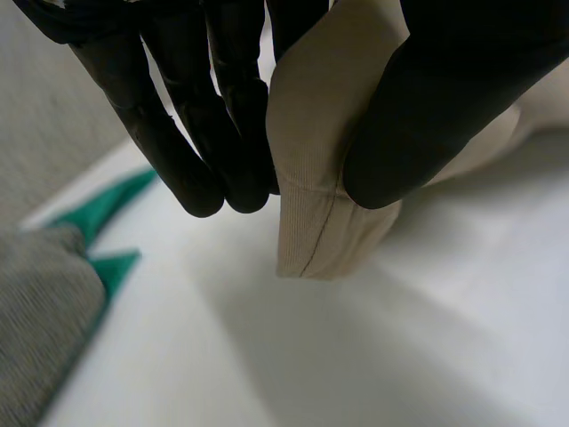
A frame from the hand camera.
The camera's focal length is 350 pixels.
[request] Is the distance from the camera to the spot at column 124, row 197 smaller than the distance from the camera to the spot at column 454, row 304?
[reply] no
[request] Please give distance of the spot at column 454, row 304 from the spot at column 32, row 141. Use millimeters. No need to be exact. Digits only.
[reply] 563
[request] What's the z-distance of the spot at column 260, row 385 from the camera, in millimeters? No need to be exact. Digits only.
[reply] 168
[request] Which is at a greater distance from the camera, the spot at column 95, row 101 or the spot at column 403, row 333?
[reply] spot at column 95, row 101
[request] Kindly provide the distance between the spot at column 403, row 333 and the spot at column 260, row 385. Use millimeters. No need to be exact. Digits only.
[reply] 72
